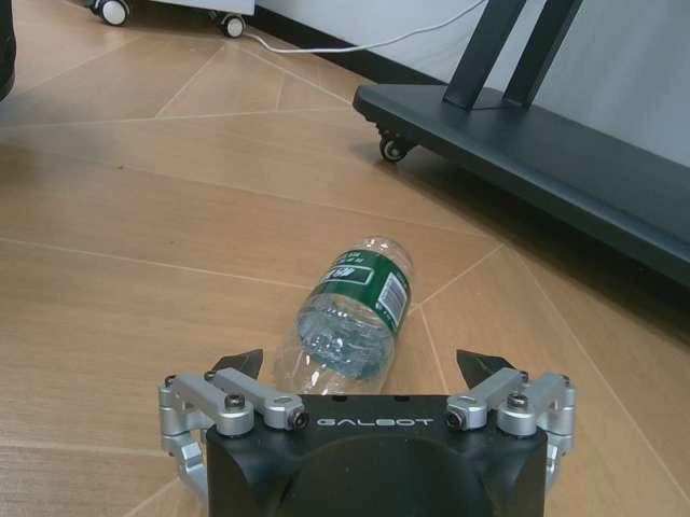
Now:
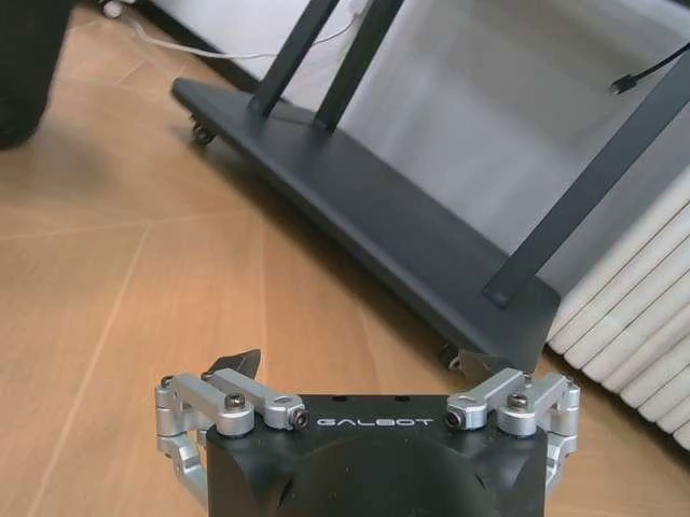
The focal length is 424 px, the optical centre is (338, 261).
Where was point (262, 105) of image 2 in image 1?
[463, 96]
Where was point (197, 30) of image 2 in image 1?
[319, 27]
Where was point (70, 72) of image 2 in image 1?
[231, 109]
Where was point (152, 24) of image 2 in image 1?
[267, 34]
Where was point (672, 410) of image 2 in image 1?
out of view
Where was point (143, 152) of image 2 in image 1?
[349, 192]
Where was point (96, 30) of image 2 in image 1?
[228, 55]
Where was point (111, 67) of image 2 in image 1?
[261, 91]
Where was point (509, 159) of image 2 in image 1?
out of view
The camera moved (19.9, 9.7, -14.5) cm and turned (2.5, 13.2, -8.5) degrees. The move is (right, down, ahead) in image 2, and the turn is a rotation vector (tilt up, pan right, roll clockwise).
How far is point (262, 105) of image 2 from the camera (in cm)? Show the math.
In image 1: (463, 96)
Lens distortion: small
Without the rotation = (463, 96) rotated by (-2.5, -13.2, 8.5) degrees = (381, 136)
Disparity in x = 381 - 262 = 119 px
Pixels from centre = 381 - 338 = 43 px
Depth = (focal length × move right - pixels from centre × move ahead) / disparity = (424 × 19.9 - 43 × (-14.5)) / 119 = (8437.6 - (-623.5)) / 119 = 9061.1 / 119 = 76.1 cm
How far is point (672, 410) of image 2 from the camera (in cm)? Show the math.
In image 1: out of view, so can't triangulate
Depth ≈ 66.1 cm
